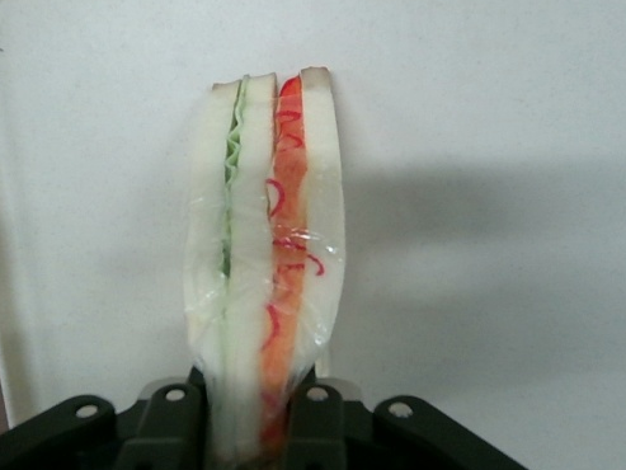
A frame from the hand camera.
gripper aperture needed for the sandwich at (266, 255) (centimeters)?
4.6 cm.
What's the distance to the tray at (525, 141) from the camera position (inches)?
7.8 in.
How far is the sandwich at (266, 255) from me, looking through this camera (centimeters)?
14.1 cm.
